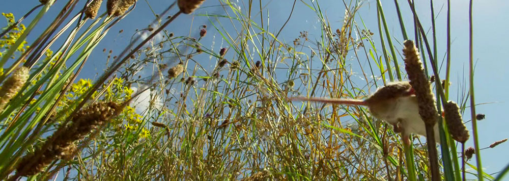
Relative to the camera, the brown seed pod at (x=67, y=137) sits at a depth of 0.333 m.
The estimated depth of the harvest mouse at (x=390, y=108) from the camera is 0.335 m.
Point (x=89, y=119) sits 0.334 m from the camera.
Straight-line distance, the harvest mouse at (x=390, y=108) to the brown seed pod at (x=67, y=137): 0.229 m.
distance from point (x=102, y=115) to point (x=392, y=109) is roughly 0.207 m
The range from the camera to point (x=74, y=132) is 0.334 m.
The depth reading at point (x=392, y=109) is 0.336 m.
